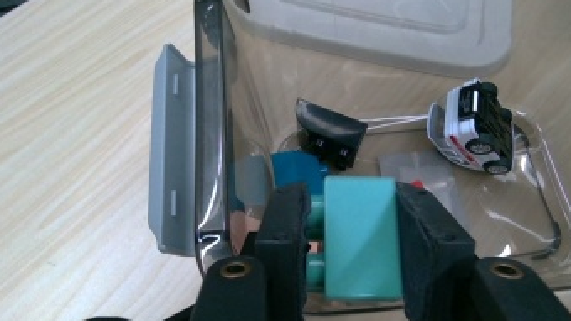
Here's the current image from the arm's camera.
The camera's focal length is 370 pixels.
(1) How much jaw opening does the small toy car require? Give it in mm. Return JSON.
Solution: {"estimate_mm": 58}
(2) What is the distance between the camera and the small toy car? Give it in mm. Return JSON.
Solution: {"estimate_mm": 208}
